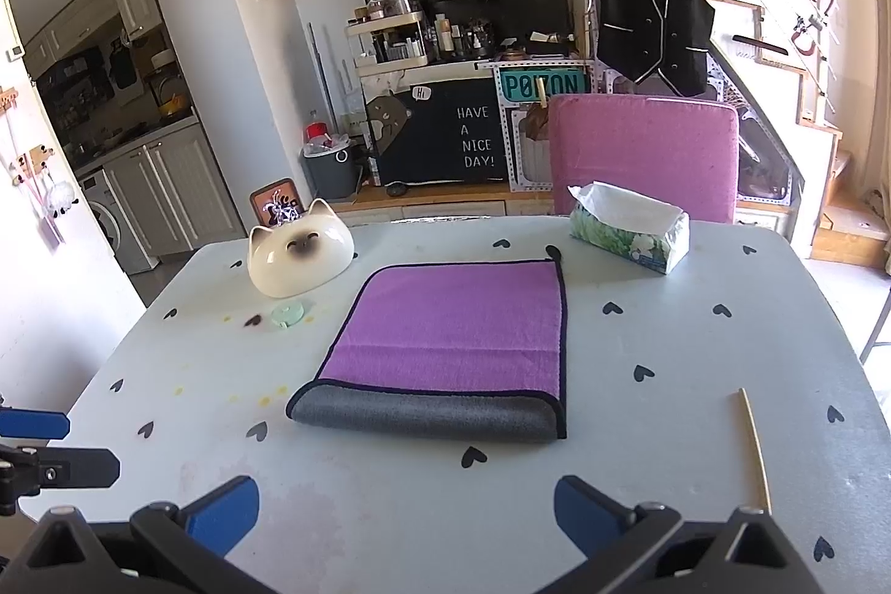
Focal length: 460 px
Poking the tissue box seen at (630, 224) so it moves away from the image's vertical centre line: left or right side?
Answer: left
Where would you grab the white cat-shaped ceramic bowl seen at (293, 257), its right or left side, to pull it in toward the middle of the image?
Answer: right
